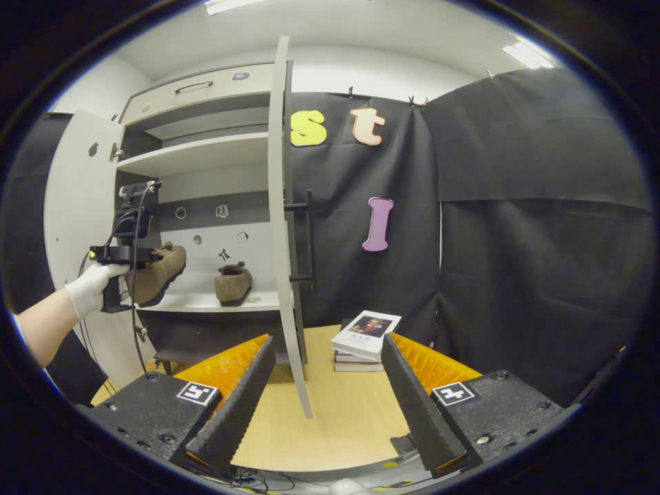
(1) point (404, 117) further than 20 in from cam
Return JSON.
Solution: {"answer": true}
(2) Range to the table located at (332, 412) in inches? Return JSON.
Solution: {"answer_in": 17.1}
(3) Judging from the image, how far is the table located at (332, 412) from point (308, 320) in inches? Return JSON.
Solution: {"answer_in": 26.3}
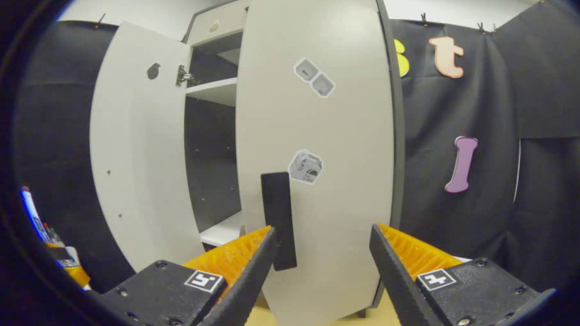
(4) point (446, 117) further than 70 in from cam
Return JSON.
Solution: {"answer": false}
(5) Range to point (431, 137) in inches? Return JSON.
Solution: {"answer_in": 30.1}
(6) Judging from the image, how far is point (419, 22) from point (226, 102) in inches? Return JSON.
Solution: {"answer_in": 43.5}
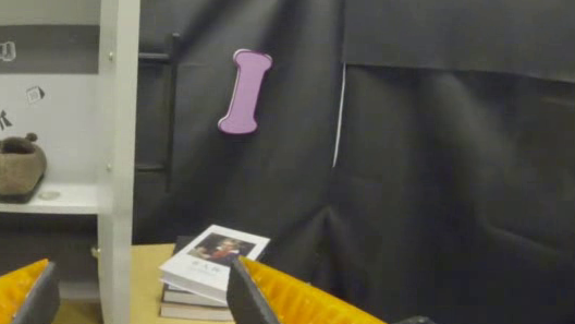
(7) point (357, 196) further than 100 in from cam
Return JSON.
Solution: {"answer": false}
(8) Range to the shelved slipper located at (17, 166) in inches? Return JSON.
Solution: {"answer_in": 15.4}
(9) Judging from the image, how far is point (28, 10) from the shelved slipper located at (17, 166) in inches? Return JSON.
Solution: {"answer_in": 16.7}
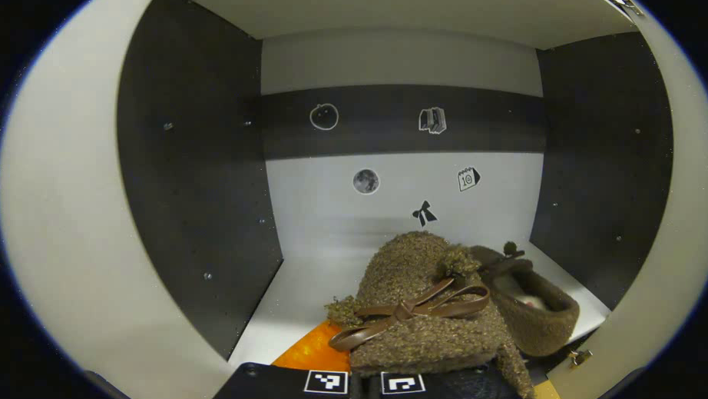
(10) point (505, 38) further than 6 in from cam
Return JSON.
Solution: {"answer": true}
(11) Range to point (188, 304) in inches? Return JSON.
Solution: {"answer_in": 6.3}
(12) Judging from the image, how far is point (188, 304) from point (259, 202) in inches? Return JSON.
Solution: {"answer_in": 8.6}
